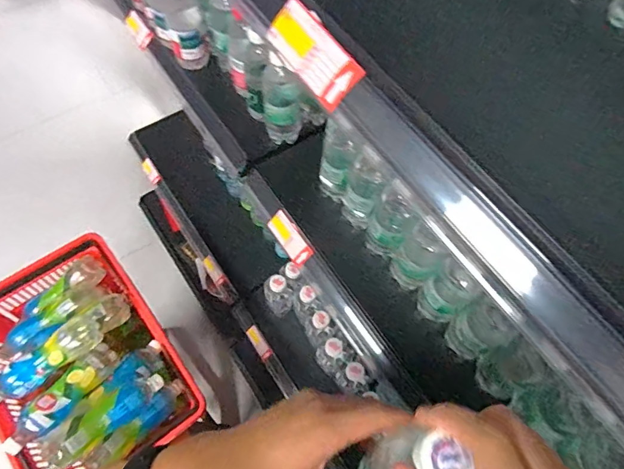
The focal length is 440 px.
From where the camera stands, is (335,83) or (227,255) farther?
(227,255)

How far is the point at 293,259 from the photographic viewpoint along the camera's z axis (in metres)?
0.699

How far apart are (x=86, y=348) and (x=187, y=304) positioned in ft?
2.413

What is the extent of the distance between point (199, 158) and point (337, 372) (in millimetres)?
777

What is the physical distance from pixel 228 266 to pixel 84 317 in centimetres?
52.5

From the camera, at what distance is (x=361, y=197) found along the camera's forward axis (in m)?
0.635

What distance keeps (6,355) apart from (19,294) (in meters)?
0.127

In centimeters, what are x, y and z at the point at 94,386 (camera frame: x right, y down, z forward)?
(-41.6, 29.0, 84.7)

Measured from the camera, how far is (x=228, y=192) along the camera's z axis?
132.3 centimetres

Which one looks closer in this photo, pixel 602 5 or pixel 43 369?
pixel 602 5

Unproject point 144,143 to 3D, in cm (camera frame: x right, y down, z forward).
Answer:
(-52.4, -28.5, 138.3)

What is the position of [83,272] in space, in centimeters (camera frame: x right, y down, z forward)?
(-50.3, 8.2, 97.1)

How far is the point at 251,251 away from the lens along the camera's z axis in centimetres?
131.7

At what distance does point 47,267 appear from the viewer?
96.9 centimetres

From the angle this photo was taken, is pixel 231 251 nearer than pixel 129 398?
No

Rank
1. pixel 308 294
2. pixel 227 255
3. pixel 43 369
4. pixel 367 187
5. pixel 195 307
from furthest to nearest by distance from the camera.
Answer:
pixel 195 307 > pixel 227 255 > pixel 308 294 > pixel 43 369 > pixel 367 187

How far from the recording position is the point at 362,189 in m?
0.629

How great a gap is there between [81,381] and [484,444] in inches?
32.28

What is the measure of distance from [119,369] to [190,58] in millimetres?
618

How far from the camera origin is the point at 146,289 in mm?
1561

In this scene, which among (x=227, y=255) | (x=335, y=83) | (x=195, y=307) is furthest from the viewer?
(x=195, y=307)

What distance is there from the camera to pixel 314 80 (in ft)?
1.105

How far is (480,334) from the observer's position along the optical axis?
0.551m
